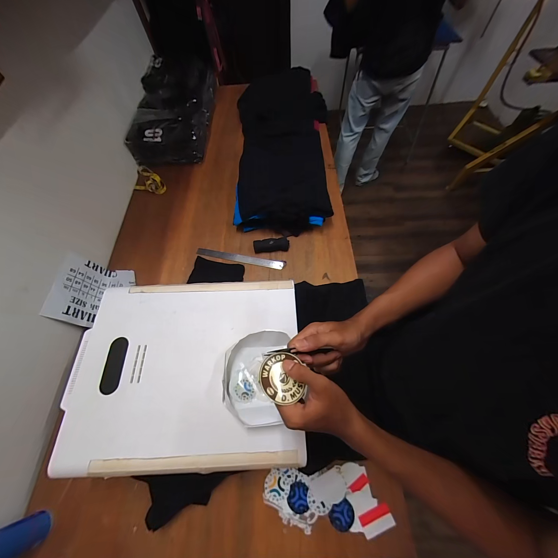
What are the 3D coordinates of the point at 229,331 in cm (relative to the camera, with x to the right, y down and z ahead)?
(-12.1, 12.7, 56.8)

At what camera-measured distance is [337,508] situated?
540mm

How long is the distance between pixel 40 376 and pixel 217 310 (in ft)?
2.035

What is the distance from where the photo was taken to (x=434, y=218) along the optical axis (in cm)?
193.1

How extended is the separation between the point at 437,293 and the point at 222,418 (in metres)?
0.482

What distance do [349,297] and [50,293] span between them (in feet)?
2.846

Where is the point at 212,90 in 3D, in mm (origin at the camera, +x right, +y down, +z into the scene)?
(-368, -1039, 1289)

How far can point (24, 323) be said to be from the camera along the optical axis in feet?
2.065

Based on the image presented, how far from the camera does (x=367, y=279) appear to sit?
1.636 metres

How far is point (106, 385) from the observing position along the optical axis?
516 millimetres

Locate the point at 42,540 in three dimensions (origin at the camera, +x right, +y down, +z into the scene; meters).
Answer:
(-0.528, 0.585, 0.524)

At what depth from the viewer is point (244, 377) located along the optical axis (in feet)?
1.681

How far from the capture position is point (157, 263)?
2.808ft

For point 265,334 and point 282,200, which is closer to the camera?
point 265,334

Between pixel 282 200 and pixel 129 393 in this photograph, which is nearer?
pixel 129 393

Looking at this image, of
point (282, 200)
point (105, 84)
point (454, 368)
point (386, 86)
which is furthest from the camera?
point (386, 86)

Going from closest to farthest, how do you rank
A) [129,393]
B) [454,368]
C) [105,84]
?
[454,368] → [129,393] → [105,84]

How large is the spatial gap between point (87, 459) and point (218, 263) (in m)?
0.583

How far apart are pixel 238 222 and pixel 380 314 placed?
630 mm

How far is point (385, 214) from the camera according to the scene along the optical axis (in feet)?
6.415

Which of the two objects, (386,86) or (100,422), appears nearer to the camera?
(100,422)

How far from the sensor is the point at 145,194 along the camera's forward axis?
101.6cm

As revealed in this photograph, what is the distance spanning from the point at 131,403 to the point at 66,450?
0.435 ft
